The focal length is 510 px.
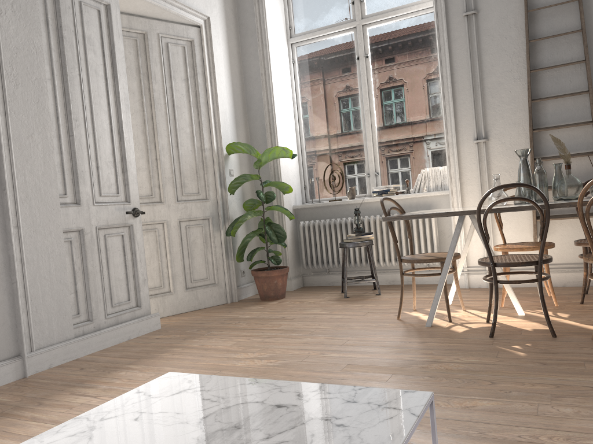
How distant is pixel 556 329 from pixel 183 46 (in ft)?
13.4

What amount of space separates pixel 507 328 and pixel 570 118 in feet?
7.09

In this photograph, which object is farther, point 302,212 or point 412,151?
point 302,212

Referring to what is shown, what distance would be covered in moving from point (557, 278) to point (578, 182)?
147cm

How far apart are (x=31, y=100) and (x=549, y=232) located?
13.9 feet

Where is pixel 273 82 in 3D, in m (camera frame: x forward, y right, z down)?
(5.65, -0.26, -1.58)

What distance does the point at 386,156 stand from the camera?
5.64 meters

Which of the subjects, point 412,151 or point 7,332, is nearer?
point 7,332

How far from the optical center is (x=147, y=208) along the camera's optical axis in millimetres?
4728

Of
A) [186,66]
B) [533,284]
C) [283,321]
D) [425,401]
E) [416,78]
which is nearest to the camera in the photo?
[425,401]

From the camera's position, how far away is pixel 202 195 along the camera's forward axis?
16.8ft

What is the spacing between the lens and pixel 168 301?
15.8 ft

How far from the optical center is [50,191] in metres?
3.48

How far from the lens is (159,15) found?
15.8ft

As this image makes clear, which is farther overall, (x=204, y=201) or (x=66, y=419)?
(x=204, y=201)

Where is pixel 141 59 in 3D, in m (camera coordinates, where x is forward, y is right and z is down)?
(4.76, -1.44, -1.55)

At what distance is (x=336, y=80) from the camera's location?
585 centimetres

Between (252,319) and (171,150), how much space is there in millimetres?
1811

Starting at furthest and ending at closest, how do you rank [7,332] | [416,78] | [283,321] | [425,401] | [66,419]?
[416,78]
[283,321]
[7,332]
[66,419]
[425,401]

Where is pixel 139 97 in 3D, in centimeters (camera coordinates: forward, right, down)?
(474, -145, -119)

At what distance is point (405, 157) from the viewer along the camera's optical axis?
18.2 feet

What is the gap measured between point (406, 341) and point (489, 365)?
0.65 metres

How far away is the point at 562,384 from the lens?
2.27m
